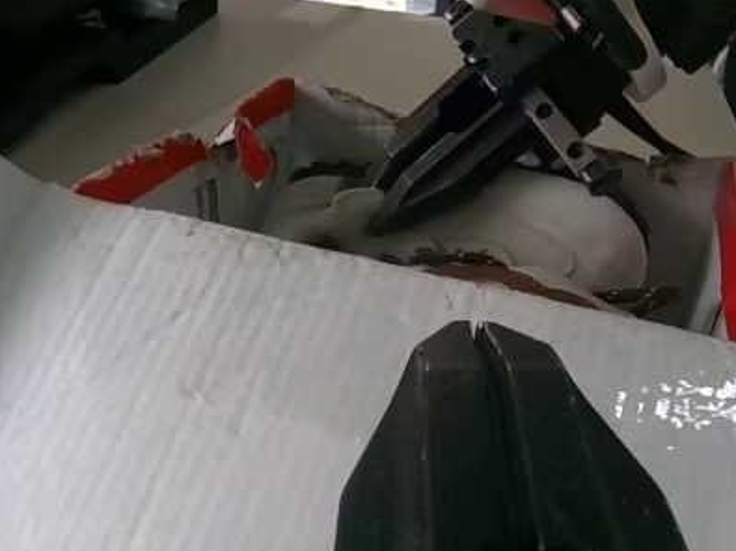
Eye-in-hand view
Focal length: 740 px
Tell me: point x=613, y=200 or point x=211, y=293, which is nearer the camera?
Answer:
point x=211, y=293
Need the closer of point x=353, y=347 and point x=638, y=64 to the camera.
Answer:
point x=353, y=347
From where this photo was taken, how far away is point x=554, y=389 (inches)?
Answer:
3
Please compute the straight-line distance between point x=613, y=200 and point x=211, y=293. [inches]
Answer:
6
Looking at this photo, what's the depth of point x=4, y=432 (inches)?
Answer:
6
